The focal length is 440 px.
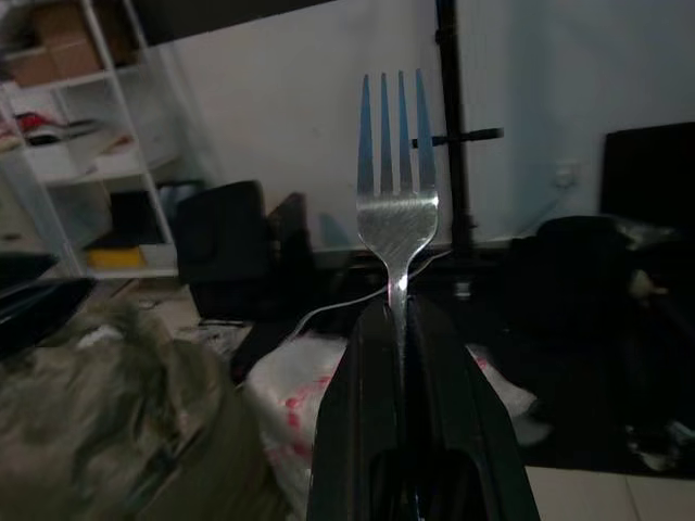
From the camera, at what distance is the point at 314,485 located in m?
0.063

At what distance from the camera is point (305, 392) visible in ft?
3.002

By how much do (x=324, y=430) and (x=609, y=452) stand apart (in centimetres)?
103.7

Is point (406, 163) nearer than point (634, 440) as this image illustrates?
Yes

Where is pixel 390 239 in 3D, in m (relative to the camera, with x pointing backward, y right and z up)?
(-0.116, 0.012, 0.005)

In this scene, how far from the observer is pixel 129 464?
2.357 ft

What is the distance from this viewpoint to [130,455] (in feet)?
2.386

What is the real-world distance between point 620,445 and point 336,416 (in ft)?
3.443

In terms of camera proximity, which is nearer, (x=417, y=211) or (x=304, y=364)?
(x=417, y=211)

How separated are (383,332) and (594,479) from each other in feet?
3.340

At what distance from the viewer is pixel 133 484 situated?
2.317ft

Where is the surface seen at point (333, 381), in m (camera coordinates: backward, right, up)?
(-0.080, -0.002, -0.022)

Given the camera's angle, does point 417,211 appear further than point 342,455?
Yes

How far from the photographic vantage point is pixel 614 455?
2.876ft

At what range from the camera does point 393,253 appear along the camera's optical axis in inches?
4.49

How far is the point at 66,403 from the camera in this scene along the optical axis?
2.487 feet

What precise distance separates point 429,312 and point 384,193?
0.041m
